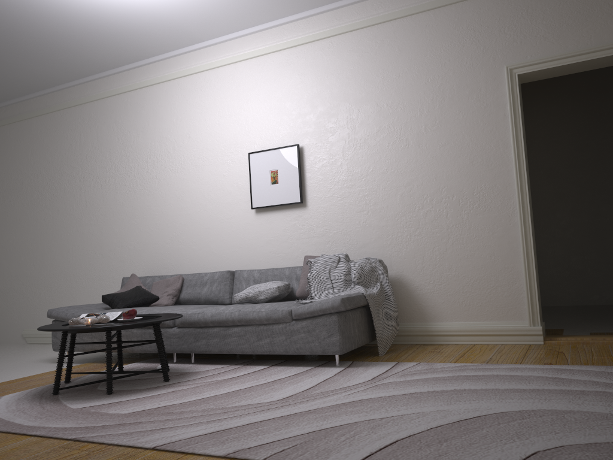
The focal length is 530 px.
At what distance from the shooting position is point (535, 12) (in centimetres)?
429

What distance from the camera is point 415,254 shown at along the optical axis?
465 cm

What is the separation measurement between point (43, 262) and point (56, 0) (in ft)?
11.2

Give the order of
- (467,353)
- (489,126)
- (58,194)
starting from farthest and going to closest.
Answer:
(58,194) > (489,126) > (467,353)

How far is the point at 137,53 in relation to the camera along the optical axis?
5.84 metres

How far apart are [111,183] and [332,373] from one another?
4061 millimetres

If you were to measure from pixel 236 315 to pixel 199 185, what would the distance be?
213cm

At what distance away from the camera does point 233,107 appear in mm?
5539

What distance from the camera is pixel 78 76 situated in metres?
6.41

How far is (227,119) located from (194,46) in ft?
3.04

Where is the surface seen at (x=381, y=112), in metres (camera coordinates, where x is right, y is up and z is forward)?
(0.49, 1.08, 4.83)

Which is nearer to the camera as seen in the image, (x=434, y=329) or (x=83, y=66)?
(x=434, y=329)

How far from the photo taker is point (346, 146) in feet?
16.3

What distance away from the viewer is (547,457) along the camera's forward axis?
1.83 meters

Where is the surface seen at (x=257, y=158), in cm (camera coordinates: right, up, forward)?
(-70, 72, 531)

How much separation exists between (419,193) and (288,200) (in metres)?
1.28

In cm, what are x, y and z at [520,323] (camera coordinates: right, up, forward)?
(154, -75, 425)

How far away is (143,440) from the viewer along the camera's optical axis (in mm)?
2324

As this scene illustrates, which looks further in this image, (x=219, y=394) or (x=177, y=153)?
(x=177, y=153)

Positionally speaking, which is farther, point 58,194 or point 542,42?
point 58,194

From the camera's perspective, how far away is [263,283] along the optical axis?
4889 mm

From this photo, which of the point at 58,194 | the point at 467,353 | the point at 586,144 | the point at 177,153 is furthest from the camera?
the point at 586,144

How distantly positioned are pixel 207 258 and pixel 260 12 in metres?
2.52
